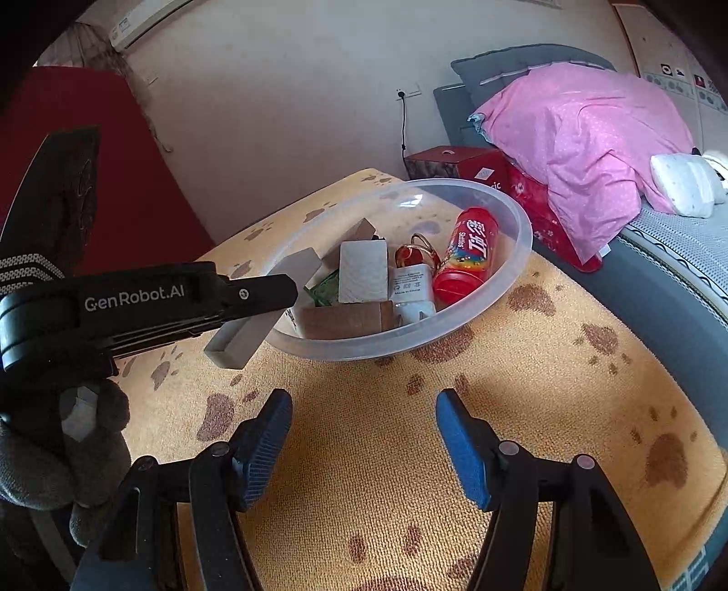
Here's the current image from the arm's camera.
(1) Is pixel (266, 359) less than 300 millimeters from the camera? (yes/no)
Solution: yes
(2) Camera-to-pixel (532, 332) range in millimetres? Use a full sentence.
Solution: Seen from the camera, pixel (532, 332) lies at a depth of 141 millimeters.
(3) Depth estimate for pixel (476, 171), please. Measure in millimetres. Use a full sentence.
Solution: Seen from the camera, pixel (476, 171) lies at a depth of 1018 millimeters.
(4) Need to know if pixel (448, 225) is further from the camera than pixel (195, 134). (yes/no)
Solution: no
